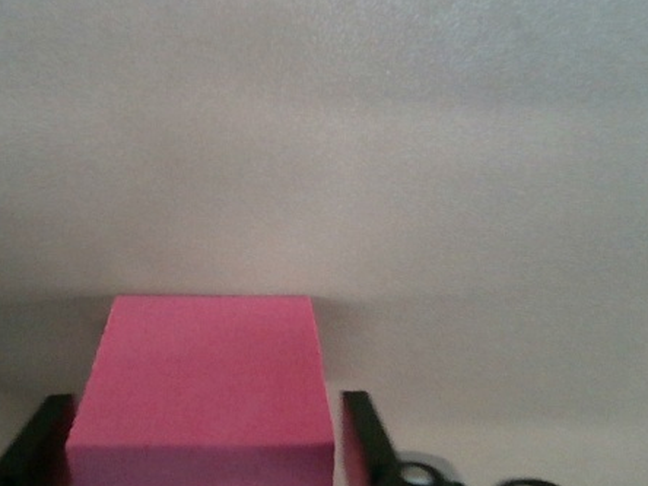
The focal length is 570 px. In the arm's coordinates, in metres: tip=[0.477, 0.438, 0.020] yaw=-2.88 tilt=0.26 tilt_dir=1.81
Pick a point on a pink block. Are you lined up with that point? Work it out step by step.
Pink block: pixel (200, 448)
Where the gripper would land: (213, 369)
Gap right in the image ≈ 0.001 m
Gap up in the image ≈ 0.027 m (as if seen from straight overhead; perspective puts the point's pixel below the landing spot)
Image right, in the arm's axes = (cos(yaw), sin(yaw)) = (cos(-2.88), sin(-2.88)) = (-0.966, -0.259)
Image up, in the arm's axes = (-sin(yaw), cos(yaw)) = (0.259, -0.966)
Move = gap right · image right + gap up · image up = 0.001 · (-0.966, -0.259) + 0.027 · (0.259, -0.966) = (0.006, -0.026) m
Goal = tip + move = (0.477, 0.438) + (0.006, -0.026) = (0.483, 0.412) m
Length of the move = √(0.006² + (-0.026)²) = 0.027 m
Lined up (within 0.02 m)? 0.027 ≥ 0.02, so no
